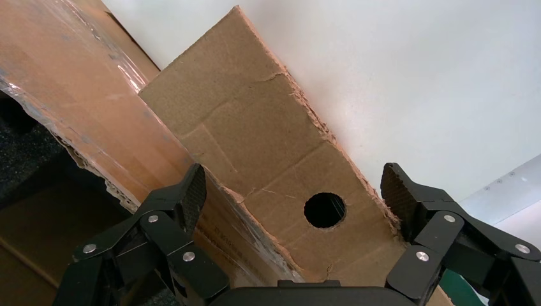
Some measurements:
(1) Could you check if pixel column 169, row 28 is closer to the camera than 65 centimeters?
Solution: Yep
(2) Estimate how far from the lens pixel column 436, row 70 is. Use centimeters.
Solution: 30.4 centimeters
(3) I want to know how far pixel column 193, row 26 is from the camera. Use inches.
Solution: 10.9 inches
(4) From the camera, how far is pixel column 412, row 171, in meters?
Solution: 0.365 meters
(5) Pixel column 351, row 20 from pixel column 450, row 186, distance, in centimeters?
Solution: 26.1 centimeters
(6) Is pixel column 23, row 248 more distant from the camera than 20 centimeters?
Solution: Yep
